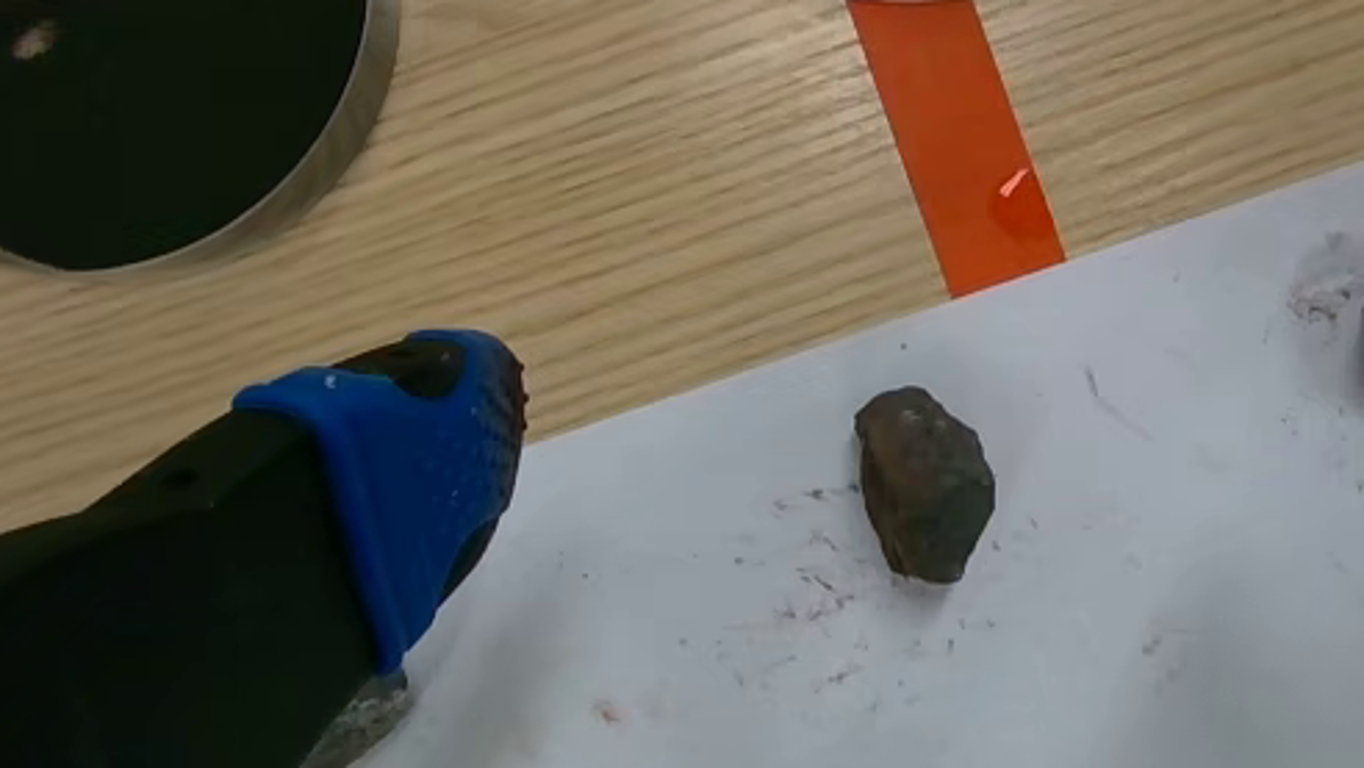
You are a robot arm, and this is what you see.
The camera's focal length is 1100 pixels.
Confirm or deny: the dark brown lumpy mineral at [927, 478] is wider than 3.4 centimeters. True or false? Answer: False.
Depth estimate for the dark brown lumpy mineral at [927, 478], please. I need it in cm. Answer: 15.6 centimeters.
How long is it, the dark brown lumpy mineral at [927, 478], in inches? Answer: 1.2 inches.
